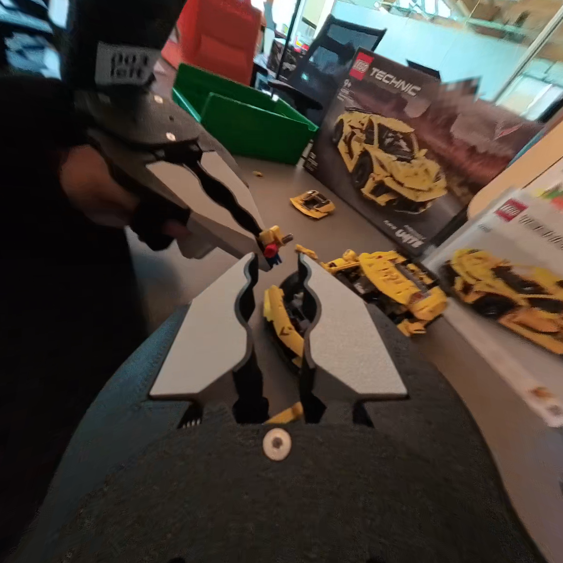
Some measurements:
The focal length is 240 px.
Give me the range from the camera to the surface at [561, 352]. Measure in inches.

~12.0 inches.

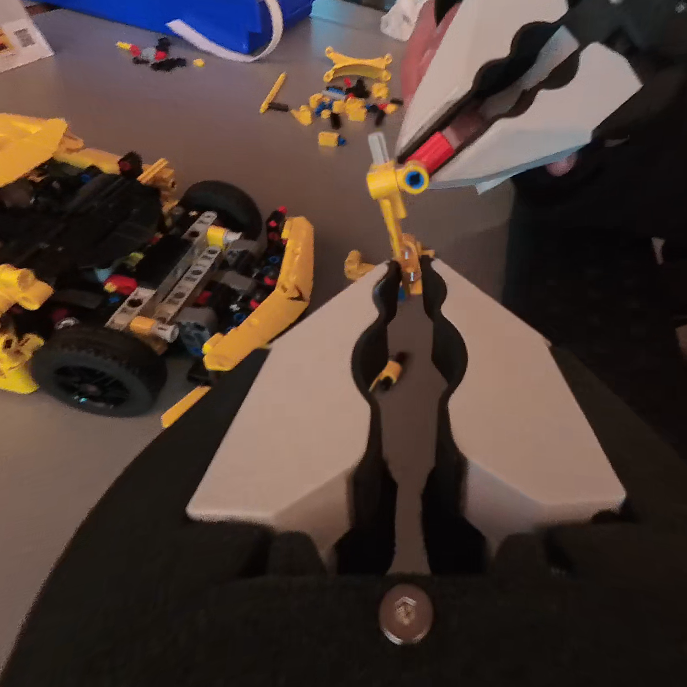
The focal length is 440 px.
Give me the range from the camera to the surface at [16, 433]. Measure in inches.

~7.9 inches.

